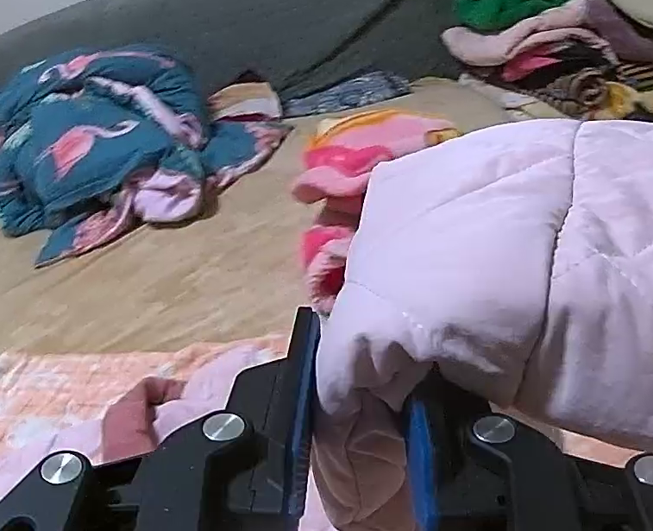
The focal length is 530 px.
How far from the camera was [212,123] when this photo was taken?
4.964ft

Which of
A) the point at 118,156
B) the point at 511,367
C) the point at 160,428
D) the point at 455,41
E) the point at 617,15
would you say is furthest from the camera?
the point at 455,41

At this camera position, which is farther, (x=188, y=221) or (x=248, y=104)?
(x=248, y=104)

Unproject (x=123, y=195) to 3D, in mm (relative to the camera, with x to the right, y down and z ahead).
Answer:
(-459, -147, 1128)

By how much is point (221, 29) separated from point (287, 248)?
126.7 cm

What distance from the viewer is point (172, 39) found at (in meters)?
1.815

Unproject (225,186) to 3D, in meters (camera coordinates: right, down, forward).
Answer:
(-0.248, -0.188, 1.271)

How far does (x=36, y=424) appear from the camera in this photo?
1.958 ft

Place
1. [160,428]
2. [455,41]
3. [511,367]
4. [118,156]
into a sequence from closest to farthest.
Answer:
[511,367] < [160,428] < [118,156] < [455,41]

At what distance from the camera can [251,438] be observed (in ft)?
0.252

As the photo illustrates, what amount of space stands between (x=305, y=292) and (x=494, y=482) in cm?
70.8

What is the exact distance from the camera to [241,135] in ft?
4.562

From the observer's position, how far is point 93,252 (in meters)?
1.093

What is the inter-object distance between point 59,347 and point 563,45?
1.464 metres

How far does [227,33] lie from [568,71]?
1216 mm

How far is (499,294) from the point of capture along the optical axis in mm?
89

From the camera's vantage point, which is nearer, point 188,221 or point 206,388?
point 206,388

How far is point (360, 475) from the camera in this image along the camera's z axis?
0.329ft

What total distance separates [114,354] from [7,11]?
6.802 ft

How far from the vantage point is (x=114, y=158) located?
3.686 feet

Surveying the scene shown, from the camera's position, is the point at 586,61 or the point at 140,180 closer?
the point at 140,180

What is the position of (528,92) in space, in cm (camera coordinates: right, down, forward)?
(59.2, -49.6, 141.0)

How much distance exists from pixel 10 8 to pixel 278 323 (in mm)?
2181
